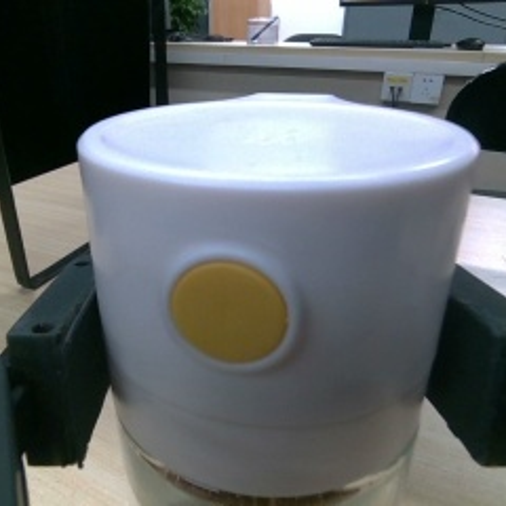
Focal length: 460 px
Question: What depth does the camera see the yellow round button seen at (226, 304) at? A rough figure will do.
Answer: 6 centimetres.

